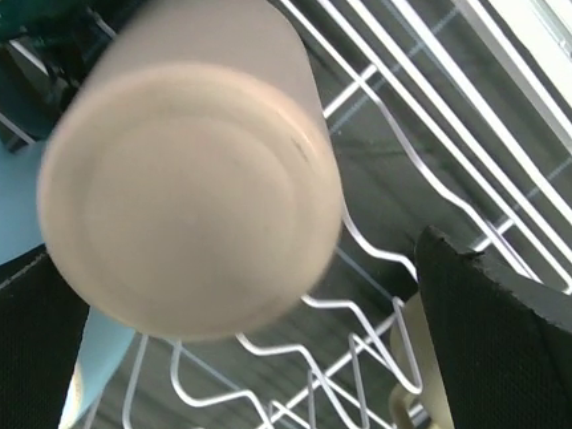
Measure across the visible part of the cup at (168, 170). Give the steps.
Real size ≈ 5.3 cm
Edges: (39, 204), (326, 129)
Apparent size = √((326 - 39)² + (204 - 129)²) = 297 px
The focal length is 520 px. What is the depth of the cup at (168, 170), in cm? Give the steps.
Depth = focal length · real size / apparent size = 520 · 5.3 / 297 = 9.3 cm
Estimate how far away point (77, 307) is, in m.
0.133
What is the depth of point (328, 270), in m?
0.290
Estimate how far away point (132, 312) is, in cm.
10.1
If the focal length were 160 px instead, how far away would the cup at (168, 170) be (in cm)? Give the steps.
Depth = focal length · real size / apparent size = 160 · 5.3 / 297 = 2.9 cm
